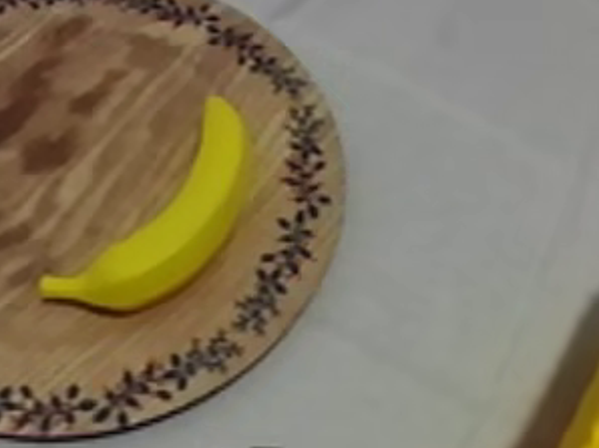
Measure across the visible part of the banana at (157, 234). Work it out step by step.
Physical size: about 12.0 cm
Edge pixels: (91, 307), (248, 135)
Size in the image = sqrt((248 - 91)^2 + (307 - 135)^2) = 233 px
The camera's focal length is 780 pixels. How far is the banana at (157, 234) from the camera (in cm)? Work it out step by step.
Distance = focal length * physical size / size in the image = 780 * 12.0 / 233 = 40.2 cm
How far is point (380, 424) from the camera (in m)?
0.378
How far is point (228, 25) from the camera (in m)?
0.462
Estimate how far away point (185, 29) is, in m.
0.460
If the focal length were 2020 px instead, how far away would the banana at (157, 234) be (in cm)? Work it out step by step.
Distance = focal length * physical size / size in the image = 2020 * 12.0 / 233 = 104.0 cm
